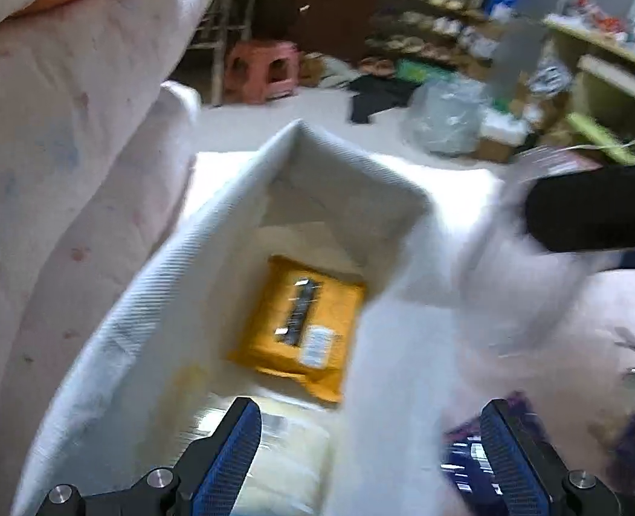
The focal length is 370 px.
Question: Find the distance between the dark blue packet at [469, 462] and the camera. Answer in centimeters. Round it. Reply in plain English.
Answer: Along the camera's viewing axis, the dark blue packet at [469, 462] is 21 centimeters out.

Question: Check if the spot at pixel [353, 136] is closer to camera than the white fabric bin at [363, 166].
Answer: No

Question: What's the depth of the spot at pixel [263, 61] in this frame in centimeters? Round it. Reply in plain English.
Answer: The distance between the lens and the spot at pixel [263, 61] is 183 centimeters.

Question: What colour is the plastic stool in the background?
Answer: Pinkish red

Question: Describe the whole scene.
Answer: An open gripper is above a white fabric bin that has a yellow packet and a pale, clear-looking packet inside. A dark blue packet lies outside the bin, on the right. Behind are a pale floor, a plastic stool, and a cluttered area with shoes on shelves and plastic bags.

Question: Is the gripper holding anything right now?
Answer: No, its jaws are open with nothing held between them.

